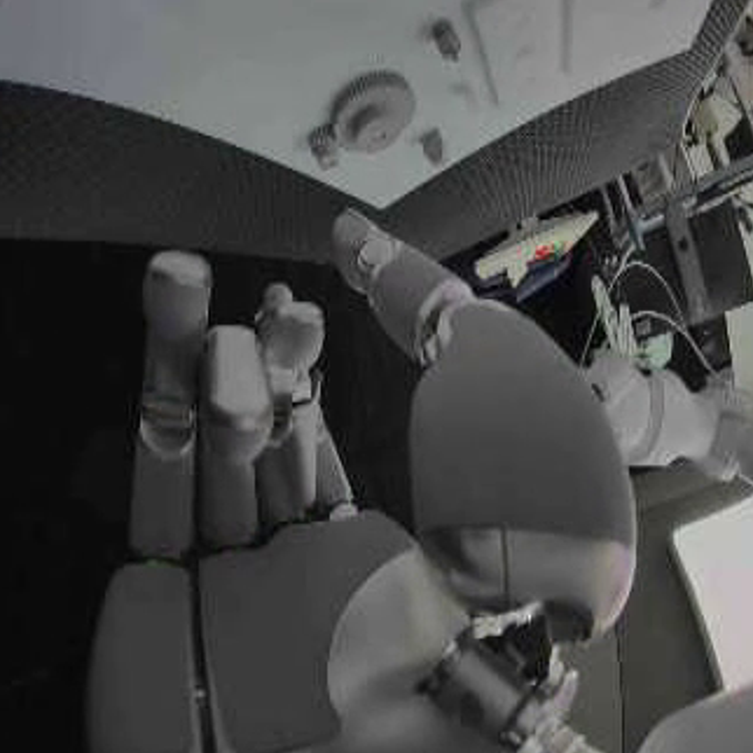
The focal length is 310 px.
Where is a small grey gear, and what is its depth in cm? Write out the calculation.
Position in the image: (372, 111)
Endpoints: (340, 144), (405, 79)
Apparent size = √((405 - 340)² + (144 - 79)²) = 92 px
Physical size ≈ 5.7 cm
Distance = focal length × physical size / apparent size = 310 × 5.7 / 92 = 19.2 cm
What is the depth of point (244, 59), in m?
0.14
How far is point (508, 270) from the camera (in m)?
1.56
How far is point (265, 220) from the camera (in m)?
0.32
